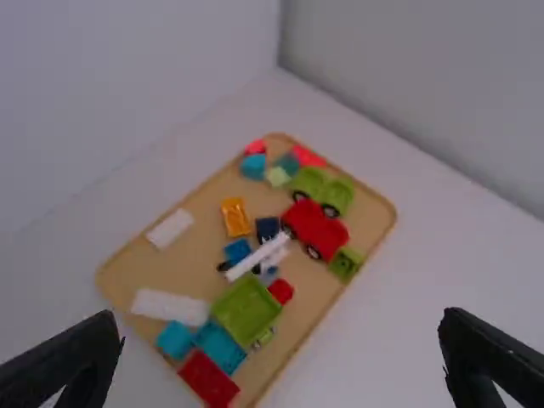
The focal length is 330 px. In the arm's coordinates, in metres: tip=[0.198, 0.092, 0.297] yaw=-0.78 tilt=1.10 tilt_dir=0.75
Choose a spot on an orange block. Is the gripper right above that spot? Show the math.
Orange block: pixel (235, 218)
Spot straight below the gripper: below the image
Gap right in the image ≈ -0.042 m
Gap up in the image ≈ 0.243 m
Image right, in the arm's axes = (cos(yaw), sin(yaw)) = (cos(-0.78), sin(-0.78)) = (0.711, -0.703)
Image up, in the arm's axes = (-sin(yaw), cos(yaw)) = (0.703, 0.711)
Move = gap right × image right + gap up × image up = -0.042 × (0.711, -0.703) + 0.243 × (0.703, 0.711) = (0.141, 0.202) m
Goal = tip + move = (0.198, 0.092) + (0.141, 0.202) = (0.339, 0.294) m
Distance to move = √(0.141² + 0.202²) = 0.246 m
Lined up (within 0.02 m)? 0.246 ≥ 0.02, so no
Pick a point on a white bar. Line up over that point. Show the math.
White bar: pixel (257, 257)
Spot straight below the gripper: below the image
Gap right in the image ≈ -0.007 m
Gap up in the image ≈ 0.172 m
Image right, in the arm's axes = (cos(yaw), sin(yaw)) = (cos(-0.78), sin(-0.78)) = (0.711, -0.703)
Image up, in the arm's axes = (-sin(yaw), cos(yaw)) = (0.703, 0.711)
Move = gap right × image right + gap up × image up = -0.007 × (0.711, -0.703) + 0.172 × (0.703, 0.711) = (0.116, 0.127) m
Goal = tip + move = (0.198, 0.092) + (0.116, 0.127) = (0.314, 0.219) m
Distance to move = √(0.116² + 0.127²) = 0.172 m
Lined up already (within 0.02 m)? 0.172 ≥ 0.02, so no
